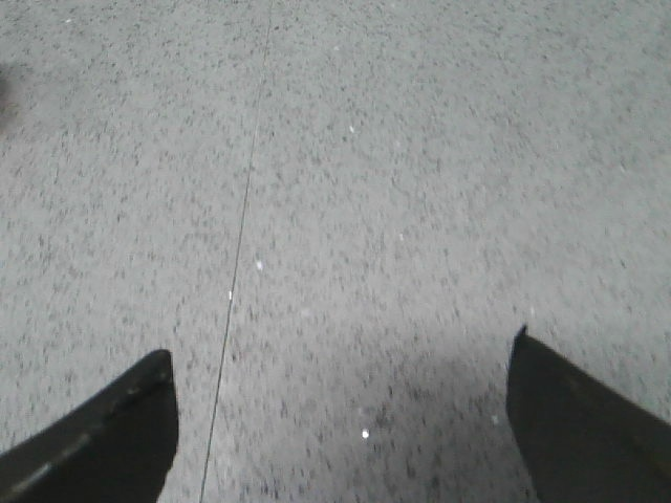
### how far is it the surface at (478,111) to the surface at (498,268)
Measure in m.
Best guess: 0.112 m.

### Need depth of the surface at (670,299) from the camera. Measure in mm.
That's 277 mm.

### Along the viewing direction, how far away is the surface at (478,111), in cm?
Roughly 34.0 cm.

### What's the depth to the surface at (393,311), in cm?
Looks like 28.0 cm.

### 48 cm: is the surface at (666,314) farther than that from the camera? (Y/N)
N

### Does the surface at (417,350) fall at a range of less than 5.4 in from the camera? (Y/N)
N

